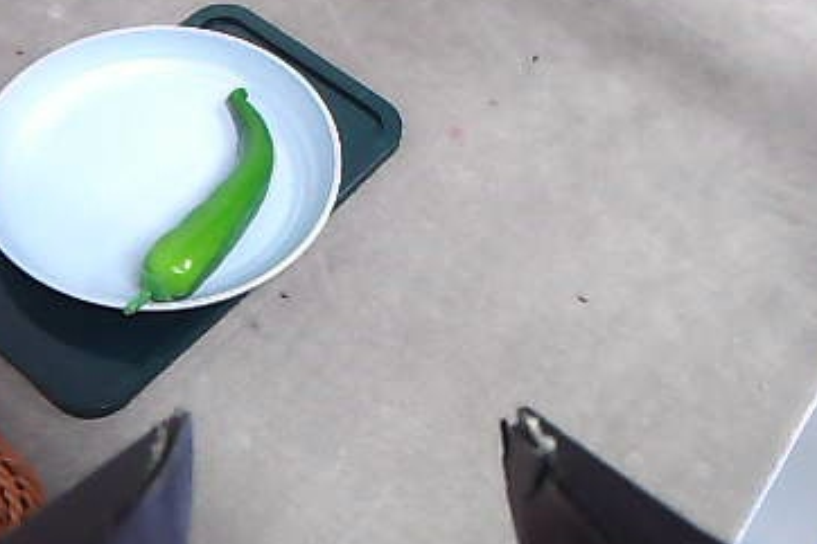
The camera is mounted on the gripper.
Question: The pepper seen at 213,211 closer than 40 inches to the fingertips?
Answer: yes

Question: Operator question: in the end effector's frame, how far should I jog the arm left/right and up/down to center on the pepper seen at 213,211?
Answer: left: 3.0 inches / down: 4.3 inches

